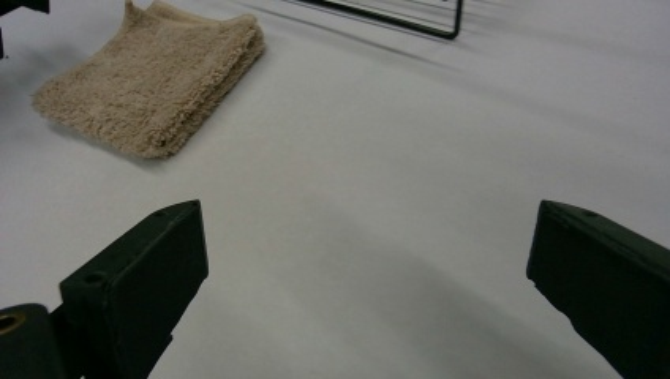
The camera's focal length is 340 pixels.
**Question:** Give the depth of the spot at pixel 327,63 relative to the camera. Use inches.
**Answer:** 9.2

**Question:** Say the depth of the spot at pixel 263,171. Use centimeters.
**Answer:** 18.9

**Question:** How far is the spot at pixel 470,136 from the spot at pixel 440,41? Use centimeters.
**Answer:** 8.6

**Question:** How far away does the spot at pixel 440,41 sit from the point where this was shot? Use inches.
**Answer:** 8.9

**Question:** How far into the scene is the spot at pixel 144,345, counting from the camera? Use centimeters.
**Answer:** 6.7

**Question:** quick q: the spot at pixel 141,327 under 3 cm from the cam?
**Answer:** No.

